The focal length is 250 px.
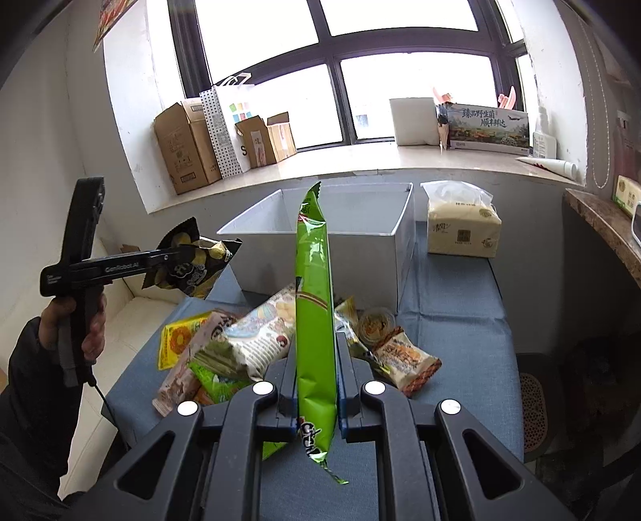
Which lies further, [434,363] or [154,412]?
[154,412]

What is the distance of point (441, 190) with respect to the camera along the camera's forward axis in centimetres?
36.6

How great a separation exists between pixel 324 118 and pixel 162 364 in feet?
3.586

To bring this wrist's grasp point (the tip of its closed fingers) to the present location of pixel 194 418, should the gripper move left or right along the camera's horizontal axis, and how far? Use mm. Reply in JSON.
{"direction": "left", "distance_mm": 37}

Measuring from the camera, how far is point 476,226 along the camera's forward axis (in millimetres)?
341

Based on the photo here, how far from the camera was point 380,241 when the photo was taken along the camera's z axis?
0.860 ft

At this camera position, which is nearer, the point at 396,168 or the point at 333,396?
the point at 333,396

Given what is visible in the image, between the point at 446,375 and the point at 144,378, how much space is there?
1.405 feet

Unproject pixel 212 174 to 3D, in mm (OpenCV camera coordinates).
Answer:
(-420, -420, 878)

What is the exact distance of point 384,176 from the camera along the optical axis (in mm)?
489

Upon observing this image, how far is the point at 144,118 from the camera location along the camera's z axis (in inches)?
27.70

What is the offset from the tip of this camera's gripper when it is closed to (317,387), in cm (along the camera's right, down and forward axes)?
(0.0, 0.0, -5.4)

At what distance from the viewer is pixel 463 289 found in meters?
0.322

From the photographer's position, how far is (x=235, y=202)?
662mm

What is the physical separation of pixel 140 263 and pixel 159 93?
3.809 ft

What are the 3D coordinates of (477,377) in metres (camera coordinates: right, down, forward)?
(0.177, 0.109, 0.211)

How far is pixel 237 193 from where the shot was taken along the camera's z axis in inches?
25.25

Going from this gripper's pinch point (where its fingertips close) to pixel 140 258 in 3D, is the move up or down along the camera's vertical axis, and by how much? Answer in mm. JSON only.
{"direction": "up", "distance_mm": 53}

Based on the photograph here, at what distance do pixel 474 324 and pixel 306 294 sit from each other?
27.8 cm

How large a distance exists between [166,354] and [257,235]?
242 mm

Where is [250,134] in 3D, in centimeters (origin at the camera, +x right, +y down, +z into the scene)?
(-25.4, -56.2, 82.7)

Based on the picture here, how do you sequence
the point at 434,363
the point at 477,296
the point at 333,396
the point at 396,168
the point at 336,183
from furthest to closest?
the point at 336,183 → the point at 396,168 → the point at 477,296 → the point at 434,363 → the point at 333,396

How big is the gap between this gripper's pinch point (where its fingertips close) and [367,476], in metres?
0.151

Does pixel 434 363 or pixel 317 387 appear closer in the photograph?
pixel 317 387

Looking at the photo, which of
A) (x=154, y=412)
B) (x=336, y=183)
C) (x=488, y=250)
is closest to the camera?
(x=154, y=412)

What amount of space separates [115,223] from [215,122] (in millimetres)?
800

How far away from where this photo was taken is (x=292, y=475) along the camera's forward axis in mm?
176
